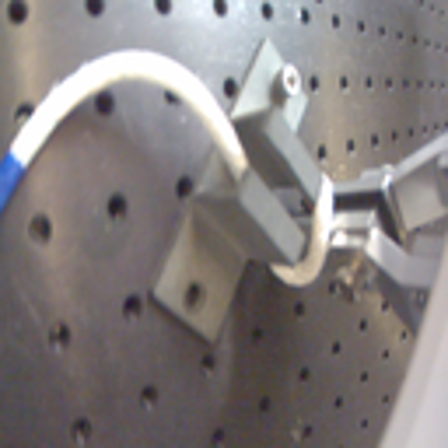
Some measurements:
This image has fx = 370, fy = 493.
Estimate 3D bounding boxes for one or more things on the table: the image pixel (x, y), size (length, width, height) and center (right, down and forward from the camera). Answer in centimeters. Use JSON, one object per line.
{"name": "gray bracket", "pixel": [229, 222], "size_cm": [8.6, 2.9, 2.8], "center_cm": [1.2, -1.1, 12.5]}

